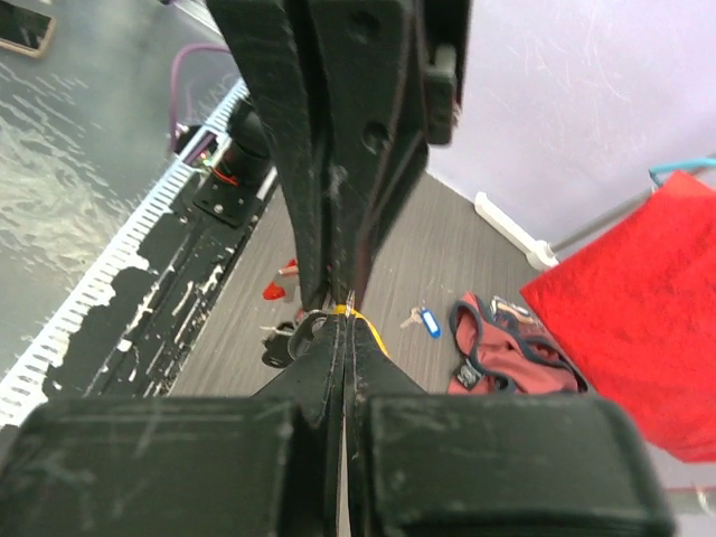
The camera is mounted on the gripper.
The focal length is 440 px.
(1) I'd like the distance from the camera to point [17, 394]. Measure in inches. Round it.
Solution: The camera is separated from point [17, 394] by 16 in.
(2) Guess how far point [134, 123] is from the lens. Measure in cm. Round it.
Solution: From where the picture was taken, point [134, 123] is about 60 cm away.
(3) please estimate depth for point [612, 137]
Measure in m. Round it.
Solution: In this image, the depth of point [612, 137] is roughly 0.79 m.
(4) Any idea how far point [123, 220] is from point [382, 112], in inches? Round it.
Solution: The 3D distance between point [123, 220] and point [382, 112] comes to 20 in.
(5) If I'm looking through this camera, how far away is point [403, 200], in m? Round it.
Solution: The estimated depth of point [403, 200] from the camera is 0.18 m.
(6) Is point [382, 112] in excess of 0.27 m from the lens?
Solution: no
